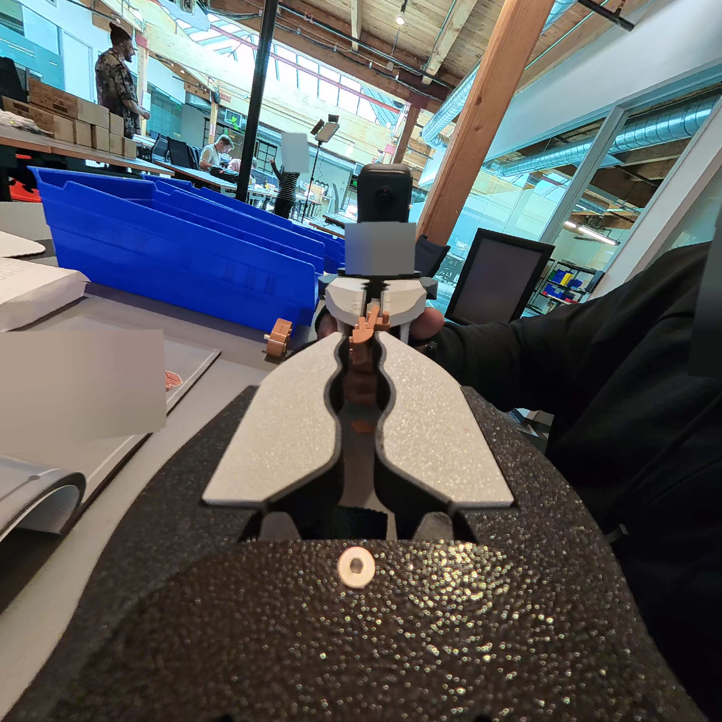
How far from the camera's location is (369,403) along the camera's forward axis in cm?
27.8

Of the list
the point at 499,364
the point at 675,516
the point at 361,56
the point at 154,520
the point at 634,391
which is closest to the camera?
the point at 154,520

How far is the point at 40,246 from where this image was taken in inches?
14.67

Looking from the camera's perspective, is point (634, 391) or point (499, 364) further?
point (499, 364)

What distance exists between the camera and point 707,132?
1.655 meters

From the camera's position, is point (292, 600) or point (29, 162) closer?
point (292, 600)

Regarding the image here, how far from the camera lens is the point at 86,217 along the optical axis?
30.9 cm

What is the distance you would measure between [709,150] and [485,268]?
1.787 m

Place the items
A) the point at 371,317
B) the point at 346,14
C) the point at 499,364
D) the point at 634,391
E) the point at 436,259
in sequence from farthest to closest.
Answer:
1. the point at 346,14
2. the point at 436,259
3. the point at 499,364
4. the point at 634,391
5. the point at 371,317

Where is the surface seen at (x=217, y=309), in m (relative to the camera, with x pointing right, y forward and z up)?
(-0.174, 0.368, 0.063)

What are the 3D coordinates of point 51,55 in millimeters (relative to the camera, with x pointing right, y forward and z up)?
(-4619, 4523, 4557)

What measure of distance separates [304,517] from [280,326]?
282 mm

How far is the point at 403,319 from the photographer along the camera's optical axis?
16.6cm

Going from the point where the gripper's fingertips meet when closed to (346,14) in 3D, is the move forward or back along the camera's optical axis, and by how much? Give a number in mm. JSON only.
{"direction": "forward", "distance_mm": 4148}

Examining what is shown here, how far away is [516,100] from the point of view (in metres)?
4.092

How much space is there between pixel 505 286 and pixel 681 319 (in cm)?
72.0

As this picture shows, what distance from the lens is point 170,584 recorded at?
0.154 ft

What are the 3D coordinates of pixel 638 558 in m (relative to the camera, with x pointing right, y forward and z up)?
(0.202, 0.221, -0.144)

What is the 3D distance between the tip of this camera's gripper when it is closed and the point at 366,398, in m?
0.139

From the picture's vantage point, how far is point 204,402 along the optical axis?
242mm

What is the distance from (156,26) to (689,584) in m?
8.062

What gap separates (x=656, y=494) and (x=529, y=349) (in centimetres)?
20.4

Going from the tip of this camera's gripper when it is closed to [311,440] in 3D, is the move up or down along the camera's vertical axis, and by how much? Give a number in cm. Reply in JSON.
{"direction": "down", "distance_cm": 3.1}

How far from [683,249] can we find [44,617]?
0.541m

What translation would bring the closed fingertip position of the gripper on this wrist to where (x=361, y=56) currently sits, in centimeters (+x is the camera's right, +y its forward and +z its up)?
(1.0, 460.9, 475.9)

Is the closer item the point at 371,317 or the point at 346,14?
the point at 371,317

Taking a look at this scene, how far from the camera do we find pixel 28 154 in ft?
5.686
